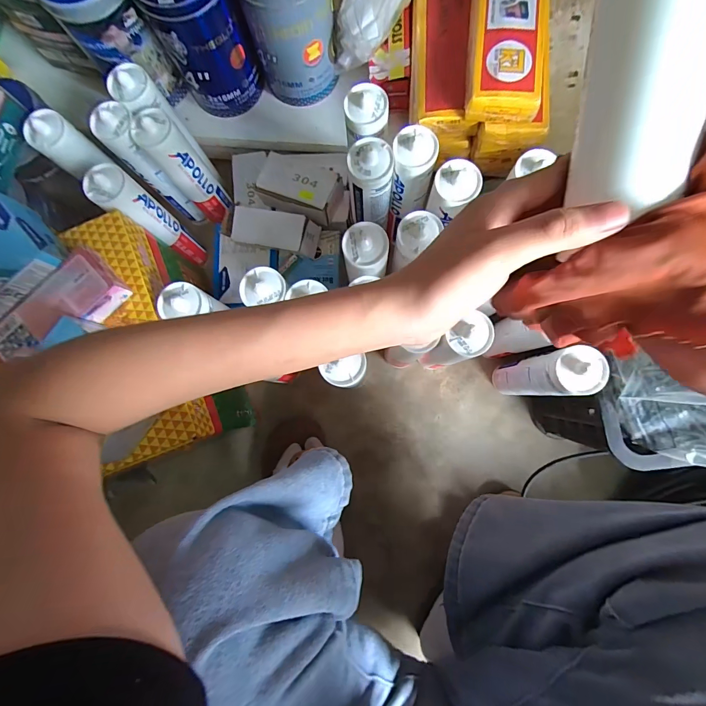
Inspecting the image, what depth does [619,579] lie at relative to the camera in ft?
0.829

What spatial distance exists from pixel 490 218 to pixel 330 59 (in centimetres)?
49.1

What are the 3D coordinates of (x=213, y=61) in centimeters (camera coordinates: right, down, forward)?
(-18.4, -38.4, 47.0)

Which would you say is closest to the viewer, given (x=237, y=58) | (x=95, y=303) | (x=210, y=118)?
(x=95, y=303)

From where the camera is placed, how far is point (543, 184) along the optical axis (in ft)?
0.618

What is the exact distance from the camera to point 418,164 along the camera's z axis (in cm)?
38.1

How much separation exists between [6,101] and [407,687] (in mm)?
774

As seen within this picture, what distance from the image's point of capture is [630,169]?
0.511ft

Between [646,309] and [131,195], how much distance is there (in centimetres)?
48.8

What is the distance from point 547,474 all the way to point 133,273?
613 millimetres

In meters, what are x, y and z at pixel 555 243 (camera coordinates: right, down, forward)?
(0.089, -0.048, 0.156)

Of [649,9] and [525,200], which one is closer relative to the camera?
[649,9]

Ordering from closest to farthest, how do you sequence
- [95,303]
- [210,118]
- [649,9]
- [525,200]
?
[649,9] → [525,200] → [95,303] → [210,118]

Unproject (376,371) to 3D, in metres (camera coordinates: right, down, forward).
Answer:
(0.038, 0.029, 0.571)

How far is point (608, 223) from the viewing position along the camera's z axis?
0.154 meters

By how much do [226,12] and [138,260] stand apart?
0.326m

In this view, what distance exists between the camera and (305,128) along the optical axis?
57.0cm

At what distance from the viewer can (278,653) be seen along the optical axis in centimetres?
15.7

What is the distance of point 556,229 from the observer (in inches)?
6.06

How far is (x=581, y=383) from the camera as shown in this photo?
347mm

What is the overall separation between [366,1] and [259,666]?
64.6 cm

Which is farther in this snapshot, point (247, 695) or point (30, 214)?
point (30, 214)

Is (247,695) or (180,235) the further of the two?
(180,235)
